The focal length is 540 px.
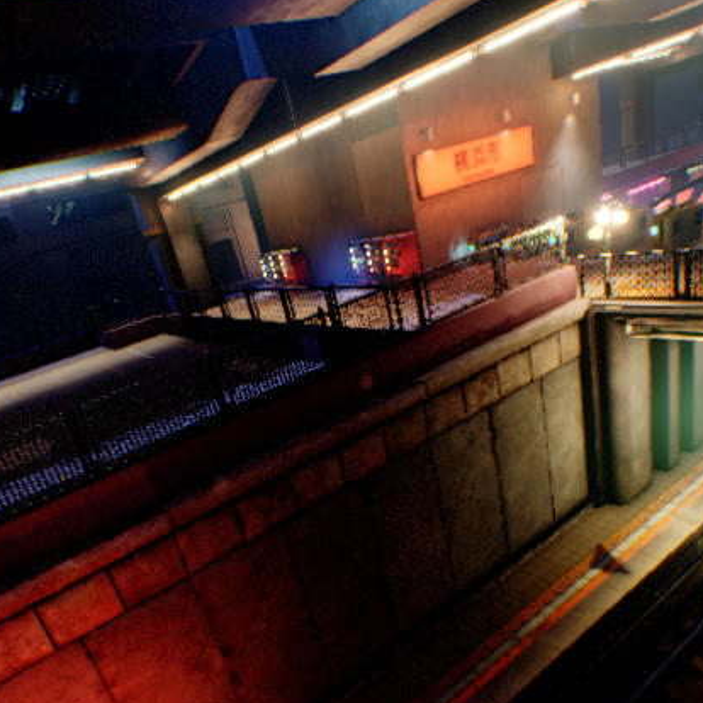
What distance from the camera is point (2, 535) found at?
7.55 metres

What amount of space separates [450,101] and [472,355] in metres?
13.9

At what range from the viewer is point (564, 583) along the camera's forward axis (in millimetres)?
13761

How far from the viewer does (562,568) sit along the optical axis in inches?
564

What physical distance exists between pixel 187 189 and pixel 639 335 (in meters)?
20.9

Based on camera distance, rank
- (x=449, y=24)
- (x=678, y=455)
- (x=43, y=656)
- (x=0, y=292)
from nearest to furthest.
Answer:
(x=43, y=656), (x=449, y=24), (x=678, y=455), (x=0, y=292)

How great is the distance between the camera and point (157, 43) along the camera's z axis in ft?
53.4

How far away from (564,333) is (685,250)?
3.12 metres

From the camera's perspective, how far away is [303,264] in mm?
29615

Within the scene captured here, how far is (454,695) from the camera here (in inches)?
438

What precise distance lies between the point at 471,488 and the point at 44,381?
62.1 ft

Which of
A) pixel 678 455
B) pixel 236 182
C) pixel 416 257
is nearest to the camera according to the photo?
pixel 678 455

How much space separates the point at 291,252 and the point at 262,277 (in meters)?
15.3

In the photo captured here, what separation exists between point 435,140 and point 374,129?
7.83 feet

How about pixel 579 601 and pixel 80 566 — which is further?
pixel 579 601

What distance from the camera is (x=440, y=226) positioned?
76.3ft

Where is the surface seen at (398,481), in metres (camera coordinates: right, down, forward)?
(1.01, 2.97, 12.05)

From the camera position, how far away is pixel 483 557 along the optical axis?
1410cm

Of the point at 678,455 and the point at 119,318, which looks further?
the point at 119,318

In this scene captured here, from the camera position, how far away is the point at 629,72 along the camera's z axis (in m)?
54.0

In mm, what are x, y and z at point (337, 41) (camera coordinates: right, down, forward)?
(-418, -6715, 13114)

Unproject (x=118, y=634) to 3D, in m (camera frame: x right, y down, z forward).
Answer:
(-4.04, 4.88, 8.48)

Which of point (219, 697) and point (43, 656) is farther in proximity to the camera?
point (219, 697)
